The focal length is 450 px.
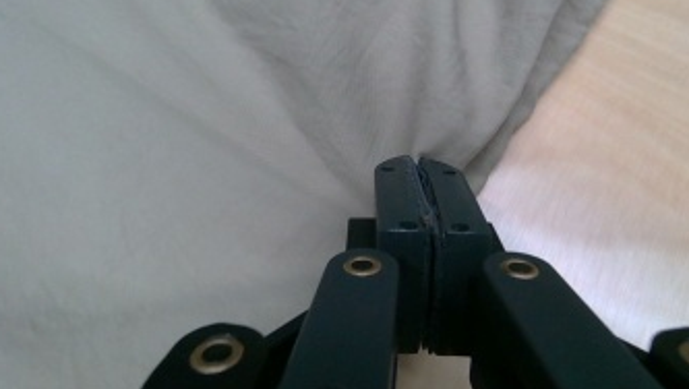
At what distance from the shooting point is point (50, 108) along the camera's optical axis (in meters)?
0.133

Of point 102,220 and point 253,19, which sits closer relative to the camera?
point 102,220

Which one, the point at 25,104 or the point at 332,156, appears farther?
the point at 25,104

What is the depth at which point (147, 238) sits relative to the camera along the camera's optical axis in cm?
9.7

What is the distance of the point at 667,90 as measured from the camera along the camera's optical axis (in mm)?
125

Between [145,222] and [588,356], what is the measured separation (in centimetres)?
8.6

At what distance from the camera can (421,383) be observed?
9.3cm

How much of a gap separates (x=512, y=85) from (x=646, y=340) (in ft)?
0.224

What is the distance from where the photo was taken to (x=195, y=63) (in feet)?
0.390

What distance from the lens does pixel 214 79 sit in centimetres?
11.6

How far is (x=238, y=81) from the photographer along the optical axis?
114 mm

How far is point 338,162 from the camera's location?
0.338 feet

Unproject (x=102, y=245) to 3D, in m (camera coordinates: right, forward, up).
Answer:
(-0.052, 0.101, -0.011)

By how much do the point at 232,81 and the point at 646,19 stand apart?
129mm

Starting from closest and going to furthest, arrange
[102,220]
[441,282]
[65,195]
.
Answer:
1. [441,282]
2. [102,220]
3. [65,195]

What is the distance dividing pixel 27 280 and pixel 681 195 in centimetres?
17.0

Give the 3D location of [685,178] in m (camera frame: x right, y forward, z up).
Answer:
(0.092, 0.114, 0.004)
